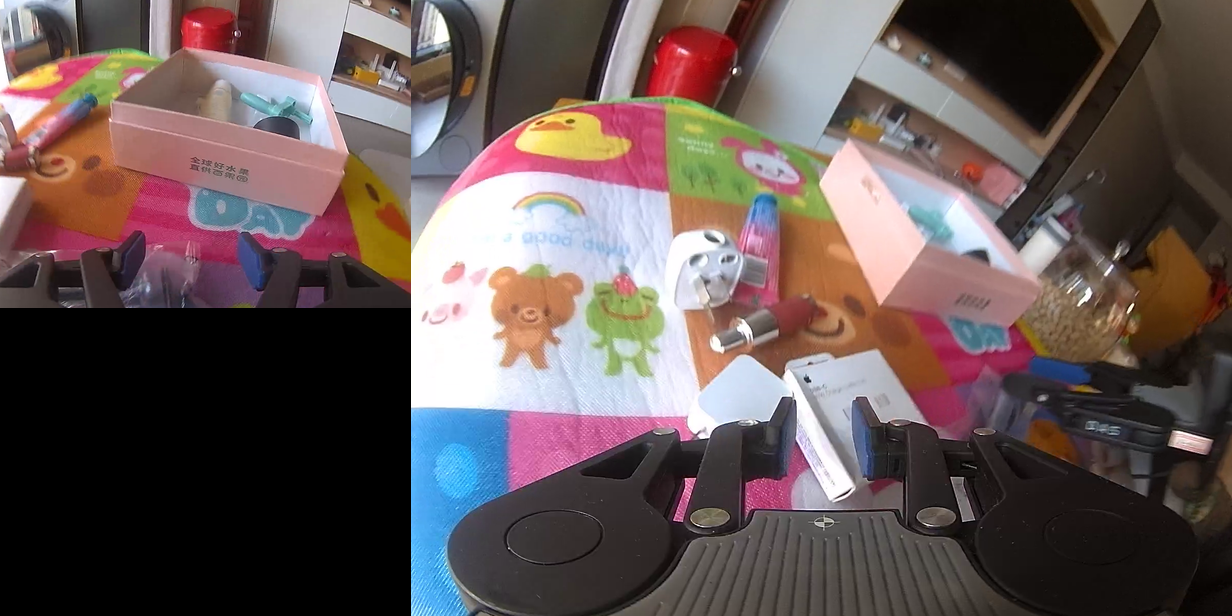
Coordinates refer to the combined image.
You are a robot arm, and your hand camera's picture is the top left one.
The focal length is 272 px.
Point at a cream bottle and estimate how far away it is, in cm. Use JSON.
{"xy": [217, 99], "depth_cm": 33.1}
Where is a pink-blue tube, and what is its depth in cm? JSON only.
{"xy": [63, 124], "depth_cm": 29.7}
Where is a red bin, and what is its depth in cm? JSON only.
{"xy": [210, 28], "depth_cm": 103.6}
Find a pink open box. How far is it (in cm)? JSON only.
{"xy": [223, 146], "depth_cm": 21.2}
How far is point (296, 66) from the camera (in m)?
1.514
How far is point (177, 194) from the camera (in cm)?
24.0
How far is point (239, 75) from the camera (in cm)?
36.5
